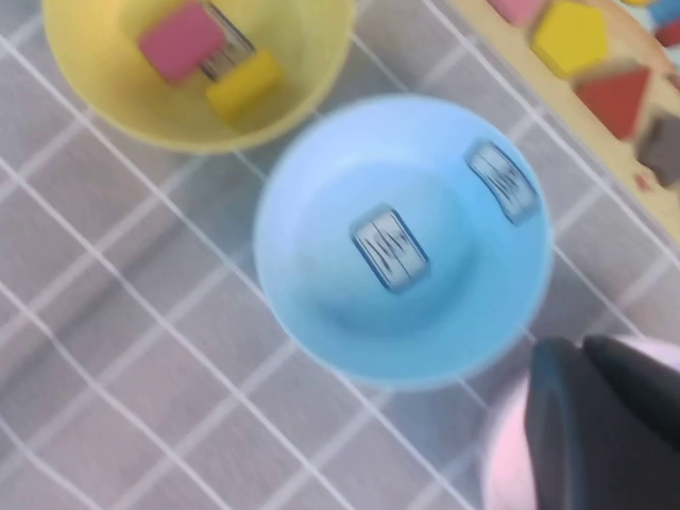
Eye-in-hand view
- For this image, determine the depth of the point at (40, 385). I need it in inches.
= 11.1
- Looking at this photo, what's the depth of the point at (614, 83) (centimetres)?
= 30.7
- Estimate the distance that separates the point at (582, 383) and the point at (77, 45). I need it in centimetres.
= 25.4
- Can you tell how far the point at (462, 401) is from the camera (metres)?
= 0.300
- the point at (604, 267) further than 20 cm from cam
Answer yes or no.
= yes
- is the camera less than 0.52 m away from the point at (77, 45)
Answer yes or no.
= yes
